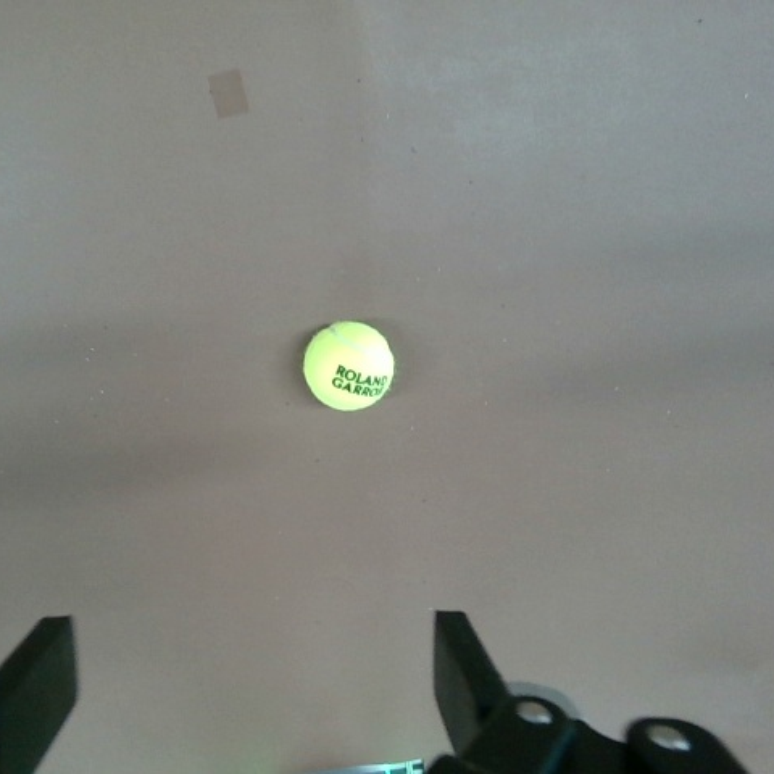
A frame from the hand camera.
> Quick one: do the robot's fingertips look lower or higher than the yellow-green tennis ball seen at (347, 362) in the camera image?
In the camera image, the robot's fingertips appear lower than the yellow-green tennis ball seen at (347, 362).
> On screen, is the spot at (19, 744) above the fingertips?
No.
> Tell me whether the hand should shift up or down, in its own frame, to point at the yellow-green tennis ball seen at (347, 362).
It's up.
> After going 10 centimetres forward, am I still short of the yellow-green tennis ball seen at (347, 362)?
yes
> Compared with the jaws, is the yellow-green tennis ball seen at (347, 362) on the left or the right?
Right, as far as I can tell.
